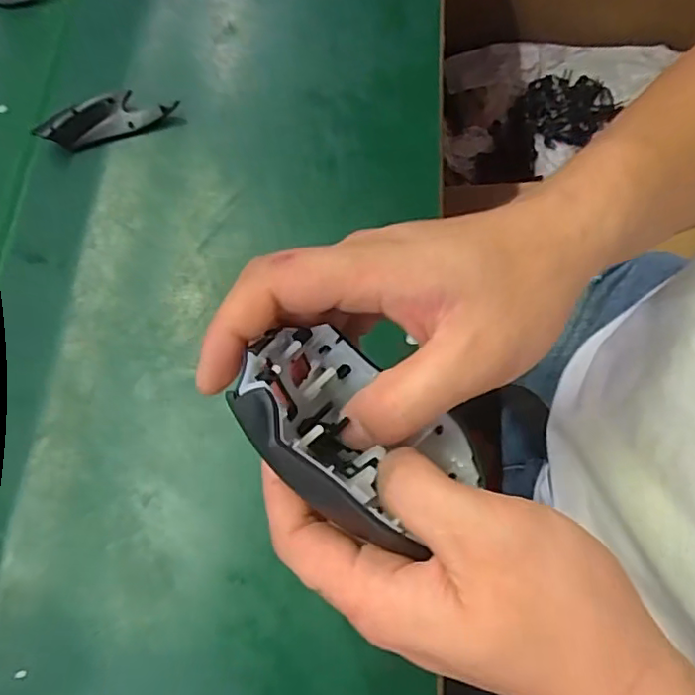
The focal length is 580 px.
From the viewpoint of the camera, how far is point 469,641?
18.2cm

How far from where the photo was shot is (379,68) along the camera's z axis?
452 mm

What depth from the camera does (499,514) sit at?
0.189m

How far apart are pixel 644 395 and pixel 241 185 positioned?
0.293 metres

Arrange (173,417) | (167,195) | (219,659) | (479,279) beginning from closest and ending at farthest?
(479,279)
(219,659)
(173,417)
(167,195)

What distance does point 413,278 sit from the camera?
21.5 cm

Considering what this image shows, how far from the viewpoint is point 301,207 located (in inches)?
16.35

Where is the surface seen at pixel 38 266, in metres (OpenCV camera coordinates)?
(-0.207, -0.054, 0.389)

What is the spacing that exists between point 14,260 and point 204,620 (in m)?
0.262

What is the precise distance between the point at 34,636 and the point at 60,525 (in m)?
0.058

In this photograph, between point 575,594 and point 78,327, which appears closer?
point 575,594

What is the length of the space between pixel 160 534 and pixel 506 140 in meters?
0.811

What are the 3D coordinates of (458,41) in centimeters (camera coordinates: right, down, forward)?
(17.8, -48.9, 92.8)

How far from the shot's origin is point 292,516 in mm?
217

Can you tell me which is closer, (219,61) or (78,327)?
(78,327)

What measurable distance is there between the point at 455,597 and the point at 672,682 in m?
0.071

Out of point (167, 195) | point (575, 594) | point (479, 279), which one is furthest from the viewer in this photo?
point (167, 195)

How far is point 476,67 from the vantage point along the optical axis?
3.038ft

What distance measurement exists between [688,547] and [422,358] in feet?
0.525

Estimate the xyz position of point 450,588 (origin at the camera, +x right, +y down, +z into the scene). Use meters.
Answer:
(0.033, 0.078, 0.187)

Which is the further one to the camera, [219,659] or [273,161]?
[273,161]

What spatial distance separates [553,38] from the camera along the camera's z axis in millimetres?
951

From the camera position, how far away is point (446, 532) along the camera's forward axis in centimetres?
19.0
